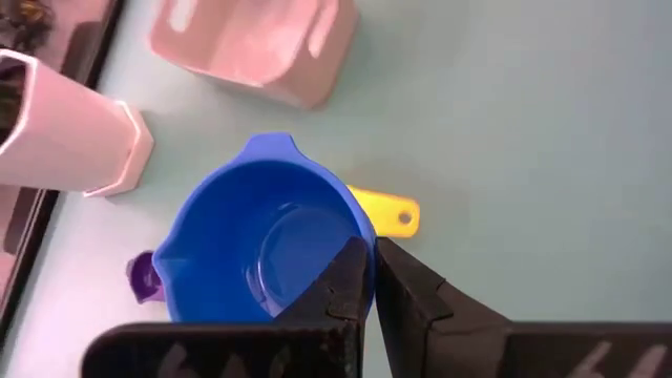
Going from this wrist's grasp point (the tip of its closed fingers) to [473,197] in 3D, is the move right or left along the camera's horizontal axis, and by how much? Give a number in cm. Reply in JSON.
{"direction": "right", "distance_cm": 10.0}

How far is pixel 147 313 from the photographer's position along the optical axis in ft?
1.266

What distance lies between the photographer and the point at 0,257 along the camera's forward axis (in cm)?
49.3

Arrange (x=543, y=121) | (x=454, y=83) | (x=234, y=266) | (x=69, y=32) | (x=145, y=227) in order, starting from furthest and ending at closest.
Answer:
(x=69, y=32)
(x=145, y=227)
(x=454, y=83)
(x=543, y=121)
(x=234, y=266)

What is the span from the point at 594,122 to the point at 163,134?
45.3cm

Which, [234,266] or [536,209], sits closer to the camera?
[234,266]

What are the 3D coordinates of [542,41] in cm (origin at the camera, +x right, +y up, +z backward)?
(16.9, 12.6, -28.0)

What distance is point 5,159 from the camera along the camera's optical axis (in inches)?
12.53

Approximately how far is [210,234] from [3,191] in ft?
1.997

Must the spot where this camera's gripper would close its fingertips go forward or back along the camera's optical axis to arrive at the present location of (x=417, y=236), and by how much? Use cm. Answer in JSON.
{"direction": "forward", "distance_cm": 18.0}

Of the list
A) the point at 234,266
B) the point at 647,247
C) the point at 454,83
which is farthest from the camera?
the point at 454,83

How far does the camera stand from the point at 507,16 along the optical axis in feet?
0.966

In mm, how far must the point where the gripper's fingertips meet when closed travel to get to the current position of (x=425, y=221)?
191

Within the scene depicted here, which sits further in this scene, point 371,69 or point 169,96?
point 169,96

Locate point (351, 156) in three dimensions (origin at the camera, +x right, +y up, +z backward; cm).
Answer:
(1.2, 3.4, -32.6)

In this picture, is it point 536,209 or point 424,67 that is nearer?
point 536,209

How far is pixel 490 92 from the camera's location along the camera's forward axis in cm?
28.8

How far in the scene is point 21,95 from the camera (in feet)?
1.077

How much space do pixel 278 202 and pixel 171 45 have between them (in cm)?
31.6

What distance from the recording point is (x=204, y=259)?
13.3 cm

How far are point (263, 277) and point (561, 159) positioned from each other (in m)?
0.241

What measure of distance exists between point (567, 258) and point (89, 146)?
46.8 cm

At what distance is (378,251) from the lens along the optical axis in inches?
3.65

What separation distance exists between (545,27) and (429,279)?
0.300 meters

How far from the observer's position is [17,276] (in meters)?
0.475

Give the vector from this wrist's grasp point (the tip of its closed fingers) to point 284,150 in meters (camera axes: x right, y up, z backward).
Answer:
(-0.029, 0.034, -0.009)

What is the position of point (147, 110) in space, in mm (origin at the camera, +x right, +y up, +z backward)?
(-255, 109, -450)
